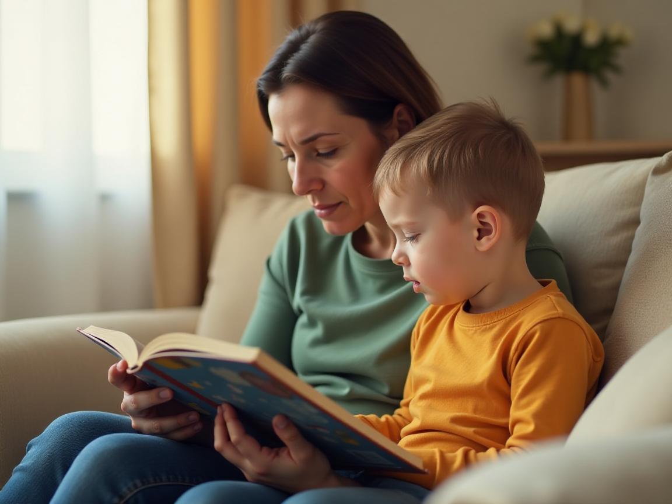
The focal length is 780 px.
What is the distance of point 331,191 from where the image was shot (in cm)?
132

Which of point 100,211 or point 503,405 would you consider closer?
point 503,405

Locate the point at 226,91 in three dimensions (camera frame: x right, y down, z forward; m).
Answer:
(-0.30, -0.44, 2.14)

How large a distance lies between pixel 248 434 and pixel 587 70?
230 cm

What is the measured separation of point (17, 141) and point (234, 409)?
1.16m

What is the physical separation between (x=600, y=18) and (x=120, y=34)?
1.96m

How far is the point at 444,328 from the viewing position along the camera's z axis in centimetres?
113

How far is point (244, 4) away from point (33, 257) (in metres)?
0.94

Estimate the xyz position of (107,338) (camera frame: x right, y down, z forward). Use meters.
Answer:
(-0.30, 0.12, 1.03)

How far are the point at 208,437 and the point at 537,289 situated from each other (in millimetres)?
511

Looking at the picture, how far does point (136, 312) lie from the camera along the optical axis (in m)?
1.78

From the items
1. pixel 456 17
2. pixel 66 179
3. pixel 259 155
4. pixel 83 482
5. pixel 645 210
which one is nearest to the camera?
pixel 83 482

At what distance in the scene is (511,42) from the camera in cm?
293

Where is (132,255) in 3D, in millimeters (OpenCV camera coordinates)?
(-539, 10, 2061)

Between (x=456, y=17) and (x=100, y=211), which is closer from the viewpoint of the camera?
(x=100, y=211)

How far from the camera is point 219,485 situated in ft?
2.91

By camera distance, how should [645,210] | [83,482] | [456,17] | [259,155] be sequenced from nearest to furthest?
[83,482] → [645,210] → [259,155] → [456,17]

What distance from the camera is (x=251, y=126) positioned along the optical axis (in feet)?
7.42

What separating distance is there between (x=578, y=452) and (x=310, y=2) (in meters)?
1.91

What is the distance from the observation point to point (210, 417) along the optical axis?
108cm

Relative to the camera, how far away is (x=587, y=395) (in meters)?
1.06

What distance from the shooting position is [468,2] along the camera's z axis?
111 inches

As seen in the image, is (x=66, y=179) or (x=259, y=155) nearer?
(x=66, y=179)
